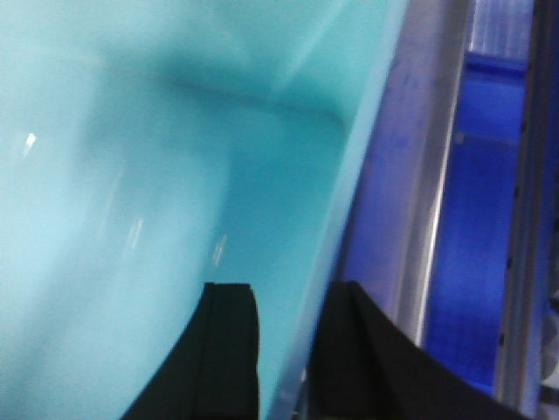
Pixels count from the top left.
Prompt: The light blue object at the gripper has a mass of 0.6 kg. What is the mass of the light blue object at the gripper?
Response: The light blue object has a mass of 0.6 kg.

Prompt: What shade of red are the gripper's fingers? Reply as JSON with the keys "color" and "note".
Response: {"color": "black", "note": "The gripper's fingers are black, not red."}

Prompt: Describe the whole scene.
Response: A smooth, light blue object with a curved edge fills the left side of the close-up view, with a few small bright reflections on it. Two black gripper fingers reach up from the bottom at its edge. To the right is a blurry background of deep blue areas and greyish, bar-like strips.

Prompt: How far does the point at column 120, row 63 sit from the spot seen at column 132, row 193? [cm] Format: JSON
Response: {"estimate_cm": 7.1}

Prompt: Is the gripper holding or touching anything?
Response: The two black fingers appear to be on either side of the rim of a light blue, curved object, as if gripping it.

